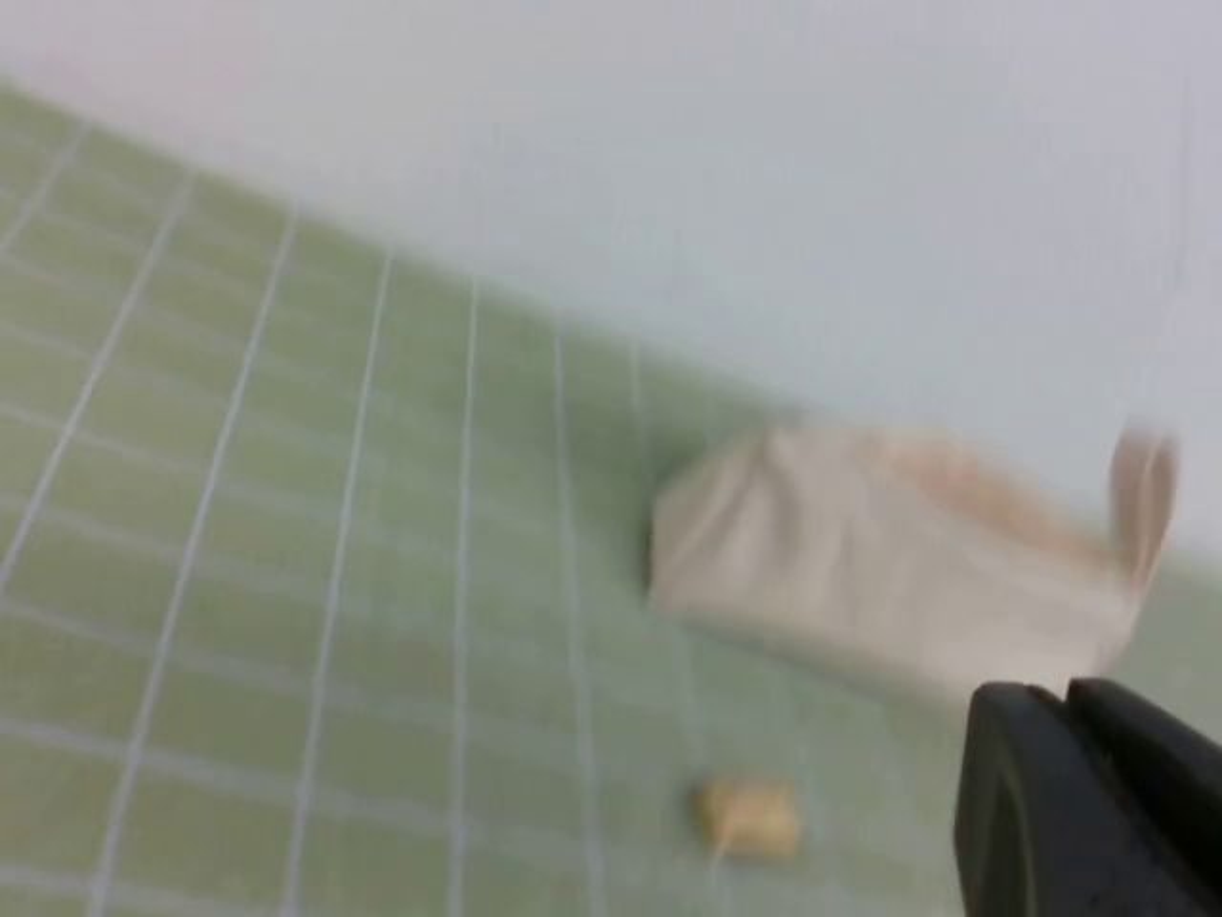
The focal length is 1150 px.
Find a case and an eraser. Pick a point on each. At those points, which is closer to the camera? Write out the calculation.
Case: pixel (879, 553), depth: about 44.7 cm
Eraser: pixel (751, 820), depth: about 40.2 cm
Depths: 40.2 < 44.7
Closer to the camera: eraser
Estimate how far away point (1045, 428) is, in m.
0.740
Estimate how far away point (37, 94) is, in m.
0.519
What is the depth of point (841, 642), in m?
0.477
